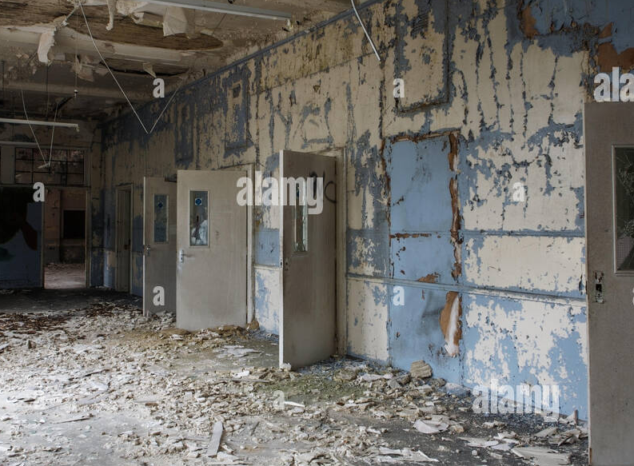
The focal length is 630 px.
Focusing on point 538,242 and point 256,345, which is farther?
point 256,345

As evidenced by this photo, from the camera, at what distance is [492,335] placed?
180 inches

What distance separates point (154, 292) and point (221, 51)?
130 inches

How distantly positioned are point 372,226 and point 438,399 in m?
1.71

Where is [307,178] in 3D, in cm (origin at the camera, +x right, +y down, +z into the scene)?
(-9, -50, 575)

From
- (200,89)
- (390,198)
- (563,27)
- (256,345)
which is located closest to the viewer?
(563,27)

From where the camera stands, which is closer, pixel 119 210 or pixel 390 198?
pixel 390 198

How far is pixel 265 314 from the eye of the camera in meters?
7.41

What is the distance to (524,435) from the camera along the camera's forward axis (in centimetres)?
386

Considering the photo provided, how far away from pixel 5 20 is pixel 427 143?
4.90 m

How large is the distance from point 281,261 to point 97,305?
517 centimetres

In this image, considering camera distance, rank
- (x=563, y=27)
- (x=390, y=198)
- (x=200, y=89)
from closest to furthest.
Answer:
(x=563, y=27), (x=390, y=198), (x=200, y=89)

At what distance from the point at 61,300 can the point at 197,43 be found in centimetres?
500

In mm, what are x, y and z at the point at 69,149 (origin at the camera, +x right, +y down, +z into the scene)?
(-4987, -1676, 12355)

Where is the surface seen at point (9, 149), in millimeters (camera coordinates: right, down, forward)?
(-5977, -1633, 11850)

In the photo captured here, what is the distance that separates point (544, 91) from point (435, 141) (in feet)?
3.27

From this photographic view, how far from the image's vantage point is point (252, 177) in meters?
7.53

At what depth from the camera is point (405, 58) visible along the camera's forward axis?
529 centimetres

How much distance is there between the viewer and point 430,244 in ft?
16.7

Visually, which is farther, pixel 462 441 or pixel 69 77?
pixel 69 77

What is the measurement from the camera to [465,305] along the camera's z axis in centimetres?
479

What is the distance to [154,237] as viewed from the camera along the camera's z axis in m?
8.61

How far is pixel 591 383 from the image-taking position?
3421 mm
